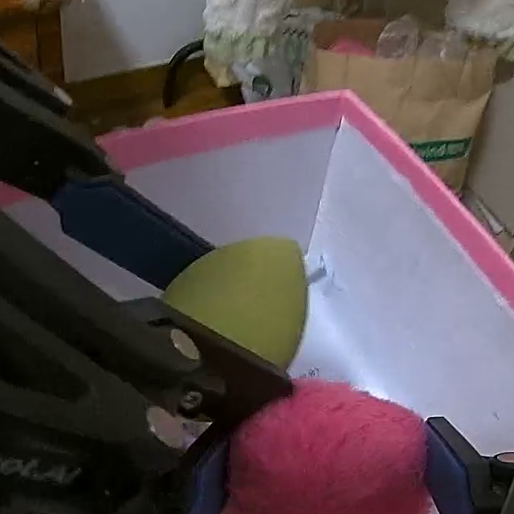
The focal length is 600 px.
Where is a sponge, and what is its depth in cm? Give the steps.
Position in the image: (246, 292)
Endpoints: (202, 256), (307, 317)
Span in the image = √((307 - 202)² + (317 - 256)²) = 121 px
Real span ≈ 3.0 cm
Depth = focal length · real span / span in the image = 600 · 3.0 / 121 = 14.9 cm
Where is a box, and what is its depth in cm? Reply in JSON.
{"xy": [415, 176], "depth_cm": 20.2}
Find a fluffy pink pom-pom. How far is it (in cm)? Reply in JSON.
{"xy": [327, 473], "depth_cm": 13.1}
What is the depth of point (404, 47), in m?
0.920
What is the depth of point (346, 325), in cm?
27.1
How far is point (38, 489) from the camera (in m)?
0.063
